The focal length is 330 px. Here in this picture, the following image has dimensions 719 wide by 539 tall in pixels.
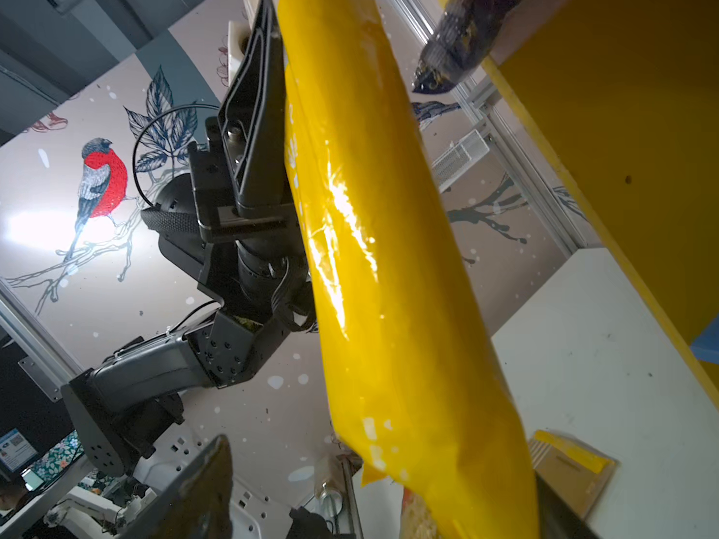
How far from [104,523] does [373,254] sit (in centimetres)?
146.0

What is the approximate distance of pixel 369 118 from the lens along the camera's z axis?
84 mm

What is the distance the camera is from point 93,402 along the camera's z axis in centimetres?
35.1

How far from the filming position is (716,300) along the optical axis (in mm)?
258

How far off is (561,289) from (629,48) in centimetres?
53.9

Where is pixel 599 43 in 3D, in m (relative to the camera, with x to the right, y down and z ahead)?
(0.179, -0.158, 0.241)

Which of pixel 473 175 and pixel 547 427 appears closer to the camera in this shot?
pixel 547 427

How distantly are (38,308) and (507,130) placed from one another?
1066 millimetres

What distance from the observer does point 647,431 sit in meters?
0.370

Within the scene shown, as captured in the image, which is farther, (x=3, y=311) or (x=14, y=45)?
(x=14, y=45)

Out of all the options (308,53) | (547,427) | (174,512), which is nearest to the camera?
(174,512)

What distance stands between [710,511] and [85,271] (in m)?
0.965

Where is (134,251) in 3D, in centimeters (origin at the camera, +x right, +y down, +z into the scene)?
(-47.2, -3.6, 68.3)

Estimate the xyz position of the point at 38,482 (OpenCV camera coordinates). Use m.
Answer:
(-0.690, 0.427, 0.706)

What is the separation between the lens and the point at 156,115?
686 millimetres

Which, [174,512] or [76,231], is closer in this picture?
[174,512]

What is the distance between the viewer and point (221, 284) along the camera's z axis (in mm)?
275

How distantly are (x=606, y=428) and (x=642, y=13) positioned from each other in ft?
1.333

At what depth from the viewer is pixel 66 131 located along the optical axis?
658 millimetres

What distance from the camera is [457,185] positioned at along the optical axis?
2.585ft

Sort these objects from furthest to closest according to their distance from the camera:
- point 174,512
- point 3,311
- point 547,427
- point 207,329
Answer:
1. point 3,311
2. point 547,427
3. point 207,329
4. point 174,512

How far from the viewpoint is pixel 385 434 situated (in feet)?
0.250

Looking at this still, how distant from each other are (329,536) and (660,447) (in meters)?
0.399
